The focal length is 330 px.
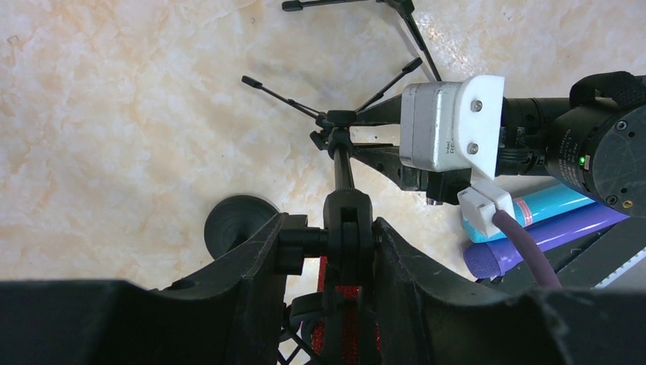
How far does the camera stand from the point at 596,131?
0.525ft

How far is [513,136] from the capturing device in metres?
0.219

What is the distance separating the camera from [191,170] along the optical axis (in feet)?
1.396

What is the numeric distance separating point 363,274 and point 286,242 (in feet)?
0.088

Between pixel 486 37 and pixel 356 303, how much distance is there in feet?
1.208

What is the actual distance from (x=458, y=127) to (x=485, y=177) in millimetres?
33

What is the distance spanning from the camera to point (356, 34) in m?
0.377

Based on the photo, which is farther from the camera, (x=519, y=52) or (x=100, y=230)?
(x=100, y=230)

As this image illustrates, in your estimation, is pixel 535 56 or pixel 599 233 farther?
pixel 599 233

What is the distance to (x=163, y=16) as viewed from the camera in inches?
14.88

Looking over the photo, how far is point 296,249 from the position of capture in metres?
0.103

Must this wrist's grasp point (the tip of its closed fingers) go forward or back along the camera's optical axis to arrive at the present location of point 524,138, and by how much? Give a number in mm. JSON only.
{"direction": "forward", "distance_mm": 69}

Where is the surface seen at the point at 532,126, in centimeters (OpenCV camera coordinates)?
(13.6, -3.7, 21.8)

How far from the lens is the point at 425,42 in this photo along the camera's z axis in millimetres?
377

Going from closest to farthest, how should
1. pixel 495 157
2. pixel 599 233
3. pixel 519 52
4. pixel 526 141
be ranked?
pixel 495 157
pixel 526 141
pixel 519 52
pixel 599 233

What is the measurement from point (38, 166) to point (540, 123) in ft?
1.861

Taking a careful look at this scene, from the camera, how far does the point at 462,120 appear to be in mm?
159

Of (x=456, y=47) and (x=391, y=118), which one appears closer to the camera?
(x=391, y=118)

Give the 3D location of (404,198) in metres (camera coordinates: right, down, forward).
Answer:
(0.099, 0.021, 0.427)

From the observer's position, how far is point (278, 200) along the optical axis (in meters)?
0.433

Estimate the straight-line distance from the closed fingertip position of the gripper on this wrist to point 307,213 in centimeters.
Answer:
29.0

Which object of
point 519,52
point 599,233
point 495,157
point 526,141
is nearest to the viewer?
point 495,157

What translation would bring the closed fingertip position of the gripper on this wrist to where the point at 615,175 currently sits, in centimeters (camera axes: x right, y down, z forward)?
(13.7, -2.3, 0.6)

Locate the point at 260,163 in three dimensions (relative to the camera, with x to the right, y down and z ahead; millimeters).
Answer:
(-86, -25, 420)

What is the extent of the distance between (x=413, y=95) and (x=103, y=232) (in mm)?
464

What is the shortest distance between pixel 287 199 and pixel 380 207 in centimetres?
12.2

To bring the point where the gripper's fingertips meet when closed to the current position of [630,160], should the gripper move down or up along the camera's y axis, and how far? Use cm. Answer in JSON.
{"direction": "up", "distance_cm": 3.0}
